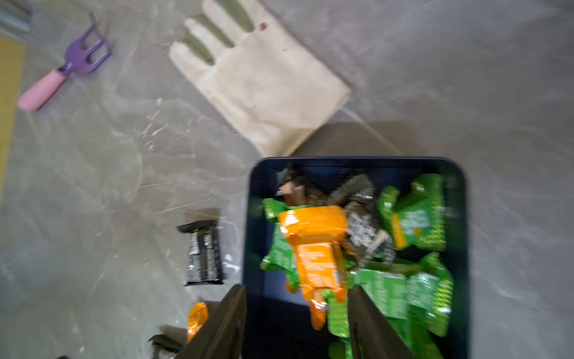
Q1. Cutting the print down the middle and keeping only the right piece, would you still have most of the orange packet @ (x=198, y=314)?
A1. no

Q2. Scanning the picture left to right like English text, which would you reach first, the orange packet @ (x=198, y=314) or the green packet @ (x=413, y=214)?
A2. the orange packet

